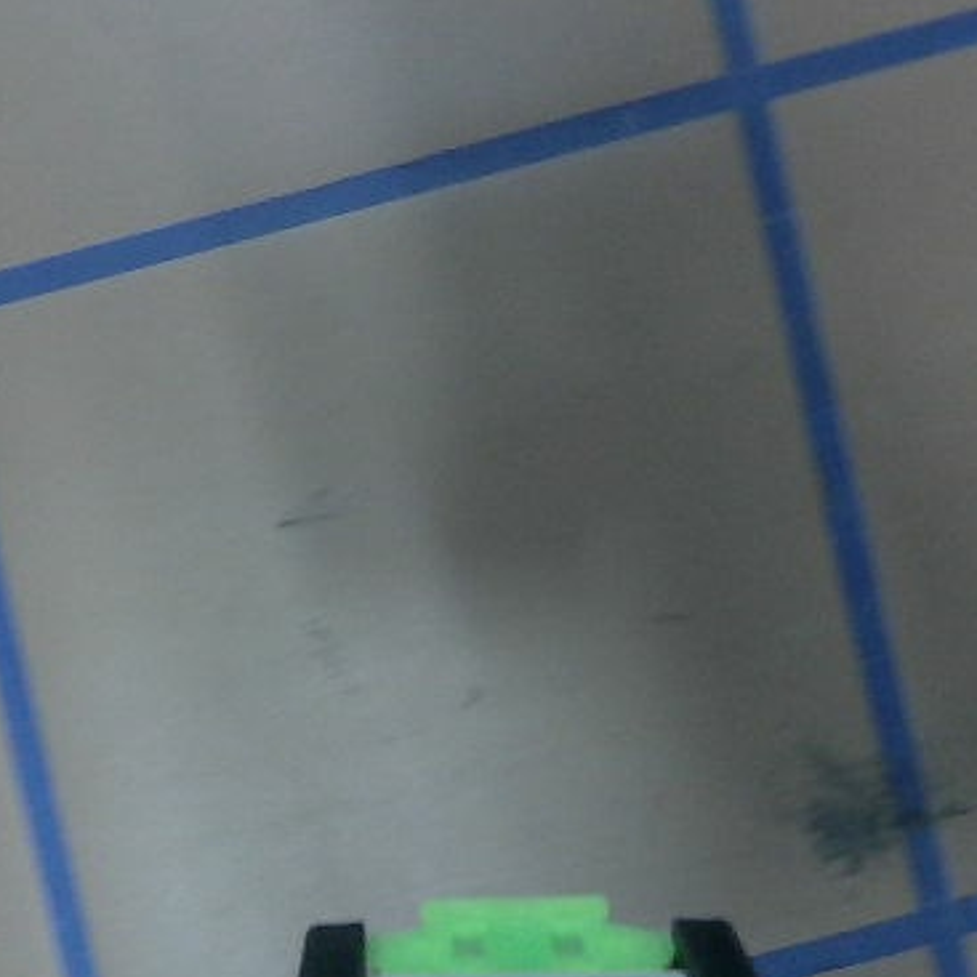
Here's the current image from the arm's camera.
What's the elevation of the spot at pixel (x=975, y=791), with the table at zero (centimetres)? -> 0.0 centimeters
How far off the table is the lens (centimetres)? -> 35.1 centimeters
